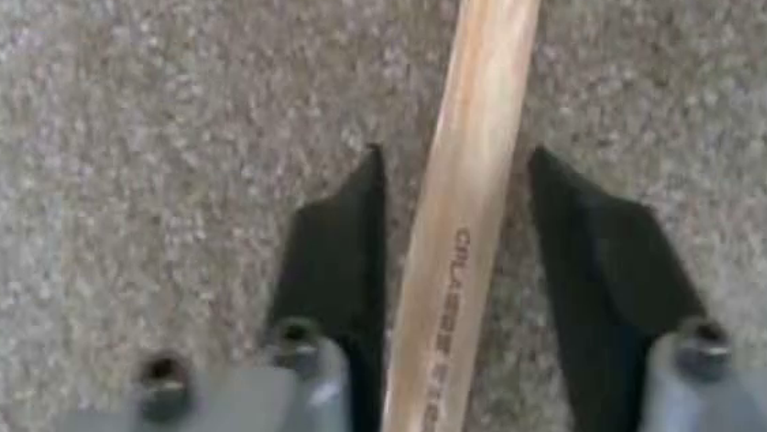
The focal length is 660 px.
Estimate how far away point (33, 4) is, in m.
0.18
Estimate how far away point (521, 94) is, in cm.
14.3
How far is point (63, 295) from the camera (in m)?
0.17
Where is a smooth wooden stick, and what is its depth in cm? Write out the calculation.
Pixel: (481, 85)
Opposite edges: (425, 167), (508, 183)
Size in the image = sqrt((508 - 425)**2 + (183 - 167)**2) = 85 px
True size ~ 1.8 cm
Distance from the camera = focal length * true size / size in the image = 660 * 1.8 / 85 = 14.0 cm
